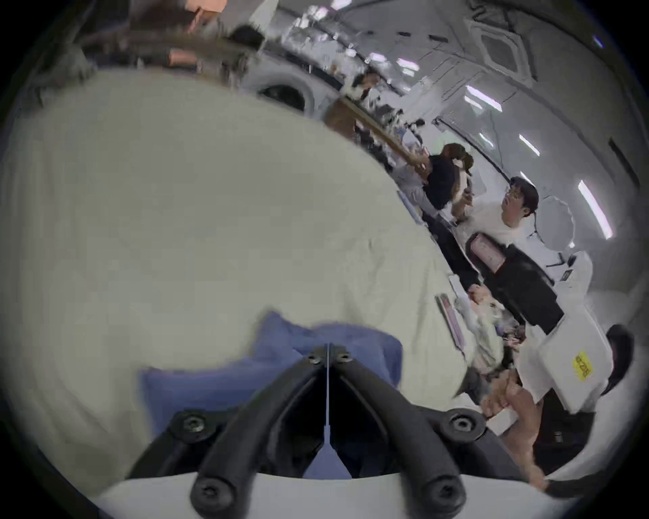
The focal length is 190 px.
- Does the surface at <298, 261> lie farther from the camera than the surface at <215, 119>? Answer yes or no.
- no
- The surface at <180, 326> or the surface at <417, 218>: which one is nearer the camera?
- the surface at <180, 326>
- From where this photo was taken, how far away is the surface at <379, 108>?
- 1.354 meters
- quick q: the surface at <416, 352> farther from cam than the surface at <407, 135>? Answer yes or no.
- no
